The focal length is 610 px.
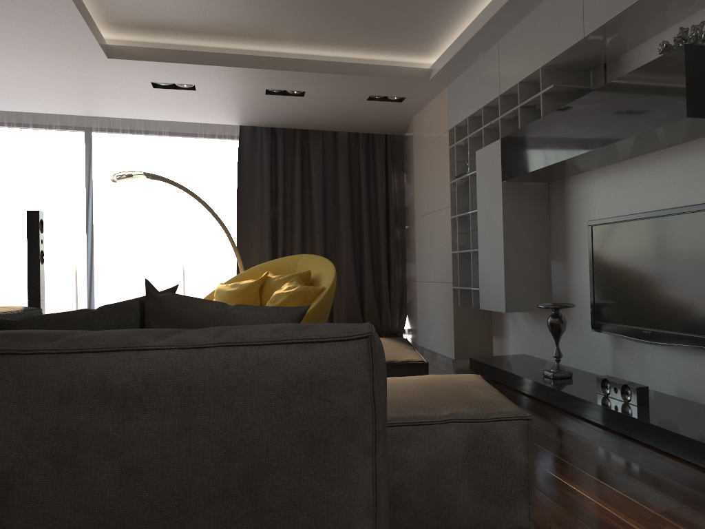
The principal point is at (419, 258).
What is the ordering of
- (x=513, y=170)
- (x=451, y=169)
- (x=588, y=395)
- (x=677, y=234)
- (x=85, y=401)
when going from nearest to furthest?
(x=85, y=401)
(x=677, y=234)
(x=588, y=395)
(x=513, y=170)
(x=451, y=169)

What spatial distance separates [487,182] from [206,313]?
328 centimetres

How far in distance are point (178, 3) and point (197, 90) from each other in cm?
142

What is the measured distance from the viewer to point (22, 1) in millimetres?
3654

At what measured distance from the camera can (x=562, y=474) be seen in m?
2.40

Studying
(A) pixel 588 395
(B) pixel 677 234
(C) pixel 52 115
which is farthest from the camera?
(C) pixel 52 115

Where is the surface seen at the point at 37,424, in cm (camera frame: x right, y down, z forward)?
(-86, 37, 136)

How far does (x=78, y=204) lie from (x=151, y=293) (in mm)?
5783

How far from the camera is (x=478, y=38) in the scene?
4.42 metres

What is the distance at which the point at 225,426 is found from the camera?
1400 mm

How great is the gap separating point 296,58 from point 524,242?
244cm

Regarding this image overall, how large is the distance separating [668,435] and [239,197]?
5525mm

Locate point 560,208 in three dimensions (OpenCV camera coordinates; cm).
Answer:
(103, -36, 441)

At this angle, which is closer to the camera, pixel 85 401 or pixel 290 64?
pixel 85 401

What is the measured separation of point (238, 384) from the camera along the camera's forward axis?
1.42 metres

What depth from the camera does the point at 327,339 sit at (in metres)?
1.48

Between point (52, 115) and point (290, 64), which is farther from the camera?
point (52, 115)

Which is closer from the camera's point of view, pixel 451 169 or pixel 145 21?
pixel 145 21

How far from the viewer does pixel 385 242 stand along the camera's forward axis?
24.7 feet

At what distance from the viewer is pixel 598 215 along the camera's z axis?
394 centimetres

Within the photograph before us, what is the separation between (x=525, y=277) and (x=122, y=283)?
15.5ft

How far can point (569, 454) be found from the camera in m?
2.66

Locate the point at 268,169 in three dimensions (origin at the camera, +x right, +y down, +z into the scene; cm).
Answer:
(-175, -103, 701)
